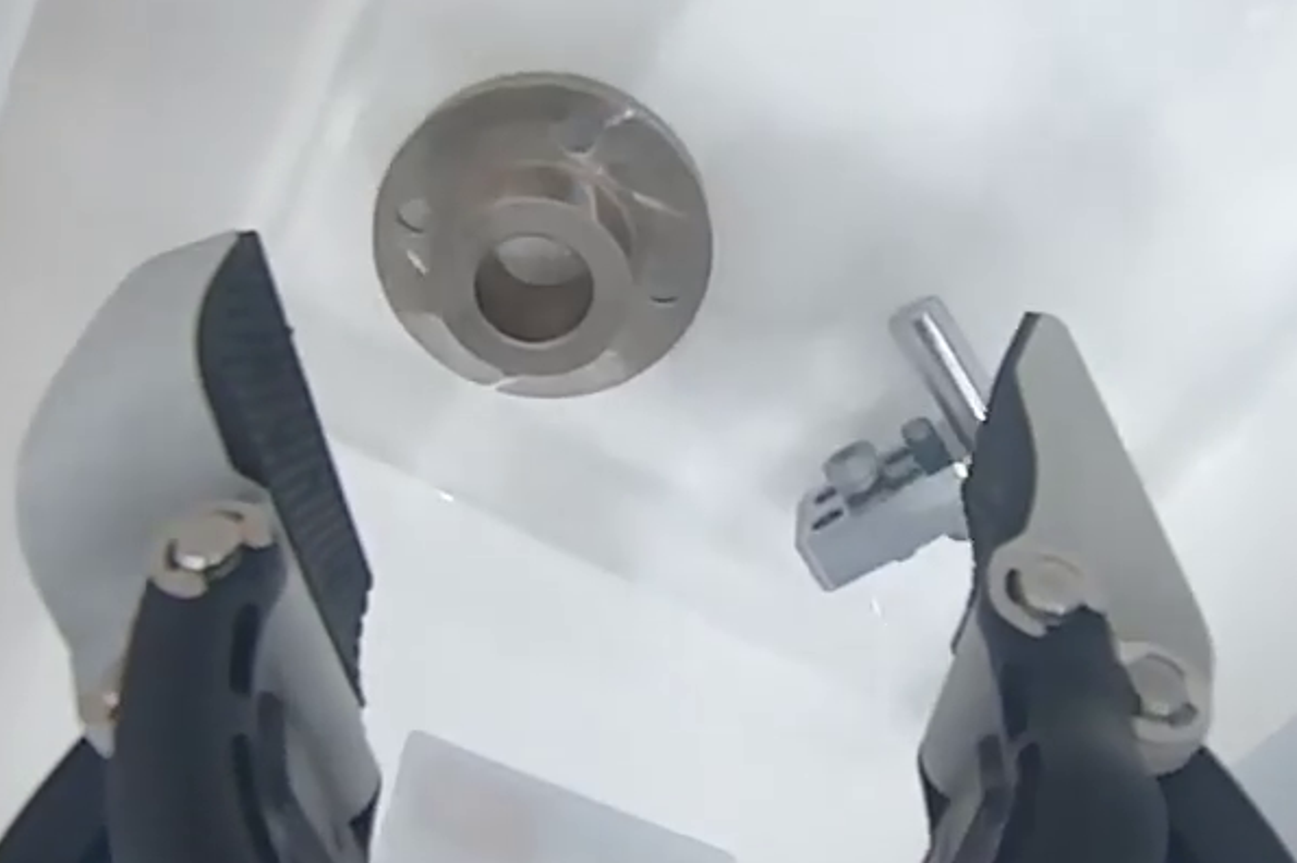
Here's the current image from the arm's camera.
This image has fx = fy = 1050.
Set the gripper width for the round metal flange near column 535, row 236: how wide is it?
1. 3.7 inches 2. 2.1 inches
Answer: 2
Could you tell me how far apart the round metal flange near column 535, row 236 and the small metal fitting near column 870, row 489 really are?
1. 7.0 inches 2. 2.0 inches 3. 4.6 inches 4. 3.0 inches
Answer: 4
